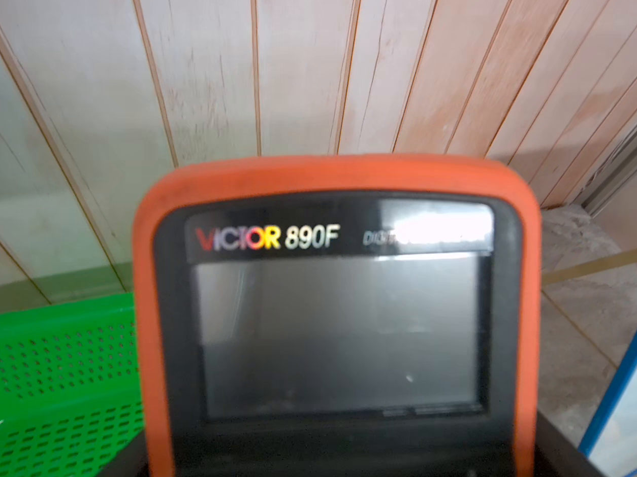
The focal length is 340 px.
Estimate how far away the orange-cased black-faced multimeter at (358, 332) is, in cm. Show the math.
Actual span ≈ 7.1 cm
Endpoints: (137, 332), (538, 332)
Apparent span = 538 − 137 = 401 px
Depth = focal length × actual span ÷ apparent span = 340 × 7.1 ÷ 401 = 6.0 cm
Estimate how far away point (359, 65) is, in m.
0.28
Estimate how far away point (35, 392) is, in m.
0.27
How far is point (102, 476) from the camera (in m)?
0.06
